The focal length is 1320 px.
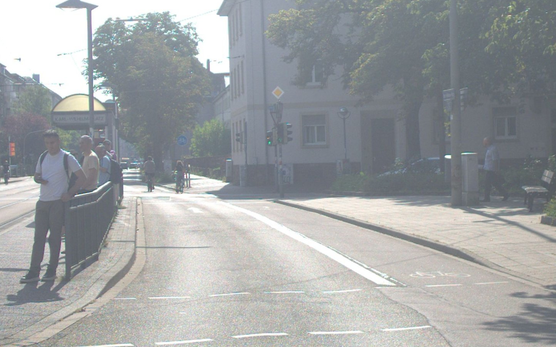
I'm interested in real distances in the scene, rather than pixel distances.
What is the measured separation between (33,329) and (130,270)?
5.48 m

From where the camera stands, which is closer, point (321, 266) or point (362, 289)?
point (362, 289)

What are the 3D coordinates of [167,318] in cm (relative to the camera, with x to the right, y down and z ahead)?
(-106, 138, 1263)

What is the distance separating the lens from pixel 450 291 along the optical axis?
15.5m

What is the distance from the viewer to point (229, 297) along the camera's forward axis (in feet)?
48.8

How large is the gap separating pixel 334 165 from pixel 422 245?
4364cm

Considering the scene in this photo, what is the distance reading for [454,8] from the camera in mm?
41623

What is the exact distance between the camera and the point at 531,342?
1057cm

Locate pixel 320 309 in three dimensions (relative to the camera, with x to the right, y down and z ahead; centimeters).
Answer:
(44, 140, 1375)

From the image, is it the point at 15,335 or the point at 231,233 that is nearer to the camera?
the point at 15,335

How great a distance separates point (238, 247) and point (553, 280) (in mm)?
7235

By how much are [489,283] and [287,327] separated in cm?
514

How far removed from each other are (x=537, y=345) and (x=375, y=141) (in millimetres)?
55466

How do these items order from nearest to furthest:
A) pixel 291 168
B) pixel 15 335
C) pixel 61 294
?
1. pixel 15 335
2. pixel 61 294
3. pixel 291 168

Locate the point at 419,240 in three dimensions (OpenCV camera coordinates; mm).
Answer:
(2570, 1219, 24024)

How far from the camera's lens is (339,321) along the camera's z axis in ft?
41.2

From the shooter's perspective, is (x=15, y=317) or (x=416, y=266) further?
(x=416, y=266)

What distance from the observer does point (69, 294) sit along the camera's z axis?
48.0ft

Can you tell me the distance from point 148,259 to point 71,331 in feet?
27.3

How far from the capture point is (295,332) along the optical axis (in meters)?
11.6

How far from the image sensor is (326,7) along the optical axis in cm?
5872

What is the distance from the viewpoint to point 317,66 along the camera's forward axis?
60.3 m

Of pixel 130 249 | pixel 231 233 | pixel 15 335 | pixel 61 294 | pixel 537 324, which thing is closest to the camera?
pixel 15 335
